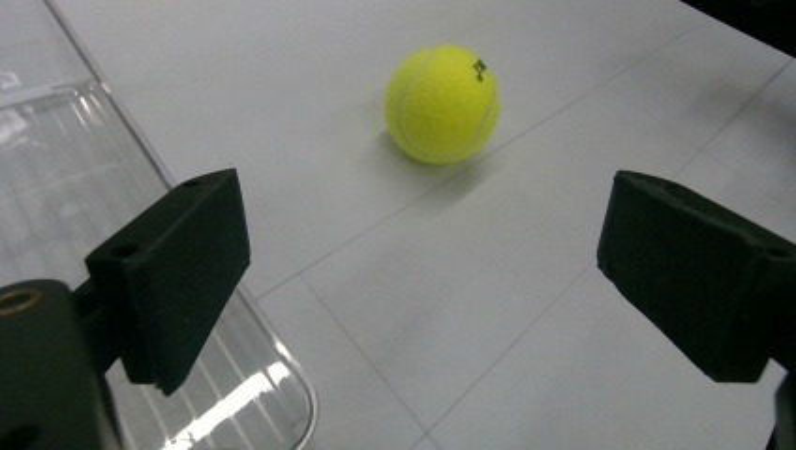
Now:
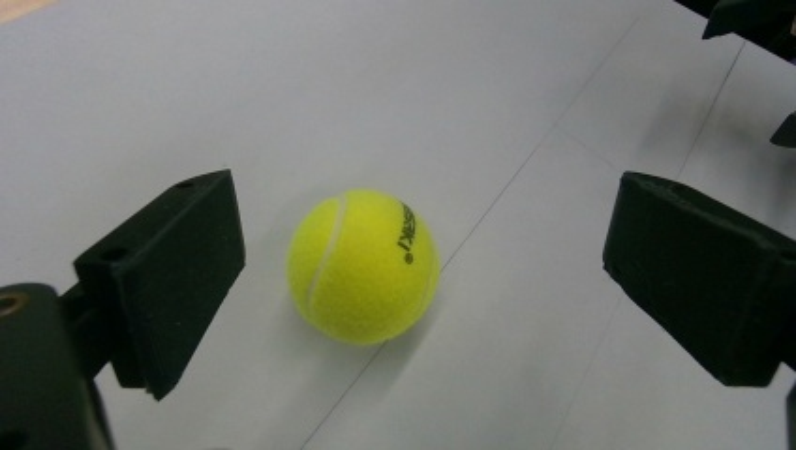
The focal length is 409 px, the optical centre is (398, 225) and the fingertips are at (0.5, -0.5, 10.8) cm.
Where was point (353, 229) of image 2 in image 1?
[439, 56]
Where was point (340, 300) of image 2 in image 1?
[426, 95]
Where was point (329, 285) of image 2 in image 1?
[419, 85]
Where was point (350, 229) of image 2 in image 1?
[436, 57]
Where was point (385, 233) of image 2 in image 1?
[465, 58]
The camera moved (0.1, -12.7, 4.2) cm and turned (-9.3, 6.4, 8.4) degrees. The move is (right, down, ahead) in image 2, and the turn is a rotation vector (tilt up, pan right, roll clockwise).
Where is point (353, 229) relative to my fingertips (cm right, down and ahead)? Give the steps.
In image 1: (439, 56)
Lens distortion: small
Without the rotation = (439, 56) rotated by (9.3, -6.4, -8.4) degrees = (362, -29)
Disparity in y = -29 − 229 = -258 px
Pixels from centre = -29 − 225 = -254 px
Depth = (focal length × move down − pixels from centre × move ahead) ÷ disparity = (409 × (-12.7) − (-254) × 4.2) ÷ (-258) = (-5194.3 − (-1066.8)) ÷ (-258) = -4127.5 ÷ (-258) = 16.0 cm
Right of the camera = (x − centre x) × depth ÷ focal length = (353 − 398) × 16.0 ÷ 409 = -1.8 cm
Down from the camera = (y − centre y) × depth ÷ focal length = (229 − 225) × 16.0 ÷ 409 = 0.2 cm
Offset = (right, down, depth) − fingertips = (-1.8, 0.2, 16.0) − (0.5, -0.5, 10.8) = (-2.3, 0.7, 5.2) cm
If I closed now, would that point be between the fingertips? no
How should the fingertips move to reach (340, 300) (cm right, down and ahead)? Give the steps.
In image 1: (426, 95)
Lens distortion: small
Without the rotation = (426, 95) rotated by (9.3, -6.4, -8.4) degrees = (355, 18)
Disparity in y = 18 − 300 = -282 px
Pixels from centre = 18 − 225 = -207 px
Depth = (focal length × move down − pixels from centre × move ahead) ÷ disparity = (409 × (-12.7) − (-207) × 4.2) ÷ (-282) = (-5194.3 − (-869.4)) ÷ (-282) = -4324.9 ÷ (-282) = 15.3 cm
Right of the camera = (x − centre x) × depth ÷ focal length = (340 − 398) × 15.3 ÷ 409 = -2.2 cm
Down from the camera = (y − centre y) × depth ÷ focal length = (300 − 225) × 15.3 ÷ 409 = 2.8 cm
Offset = (right, down, depth) − fingertips = (-2.2, 2.8, 15.3) − (0.5, -0.5, 10.8) = (-2.7, 3.3, 4.5) cm
If I closed now, would that point be between the fingertips? no
